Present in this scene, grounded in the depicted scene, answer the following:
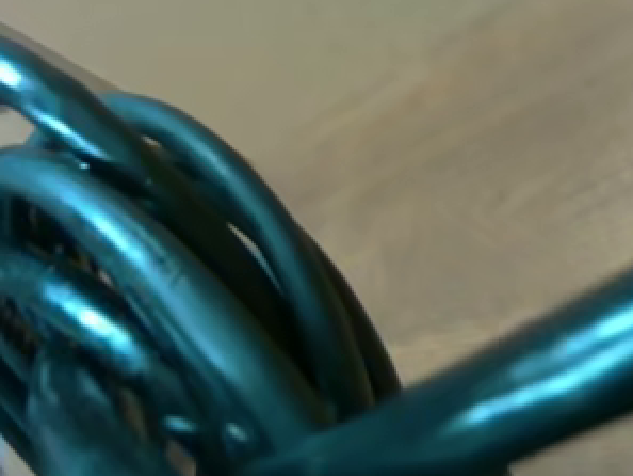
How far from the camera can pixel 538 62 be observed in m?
0.64

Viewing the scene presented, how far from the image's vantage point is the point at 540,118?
607 mm

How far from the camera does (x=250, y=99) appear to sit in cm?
101.3

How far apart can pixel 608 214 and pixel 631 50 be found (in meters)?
0.15

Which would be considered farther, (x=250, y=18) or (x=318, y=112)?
(x=318, y=112)

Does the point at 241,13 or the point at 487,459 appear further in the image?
the point at 241,13

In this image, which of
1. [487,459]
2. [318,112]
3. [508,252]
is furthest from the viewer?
[318,112]

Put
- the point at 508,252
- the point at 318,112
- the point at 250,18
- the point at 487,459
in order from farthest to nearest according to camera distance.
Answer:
1. the point at 318,112
2. the point at 250,18
3. the point at 508,252
4. the point at 487,459

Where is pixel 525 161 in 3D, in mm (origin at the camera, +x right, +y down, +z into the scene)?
(189, -69, 602)

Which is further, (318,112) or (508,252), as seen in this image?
(318,112)

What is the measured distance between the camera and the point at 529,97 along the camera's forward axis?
63.2 cm

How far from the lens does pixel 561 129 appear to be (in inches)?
22.69

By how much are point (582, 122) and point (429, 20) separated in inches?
11.31

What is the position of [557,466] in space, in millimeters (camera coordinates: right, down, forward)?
(162, 153, 454)

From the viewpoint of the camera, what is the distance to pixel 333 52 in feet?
2.87

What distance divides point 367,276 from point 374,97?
0.920 ft

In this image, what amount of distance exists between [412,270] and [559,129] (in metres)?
0.20

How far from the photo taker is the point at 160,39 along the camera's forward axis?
37.03 inches

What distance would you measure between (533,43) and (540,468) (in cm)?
40.8

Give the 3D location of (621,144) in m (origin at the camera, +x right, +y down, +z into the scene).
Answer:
(0.240, -0.073, 0.511)

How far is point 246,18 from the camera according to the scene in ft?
2.82

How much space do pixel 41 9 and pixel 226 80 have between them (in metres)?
0.25

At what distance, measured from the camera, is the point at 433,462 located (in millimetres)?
61
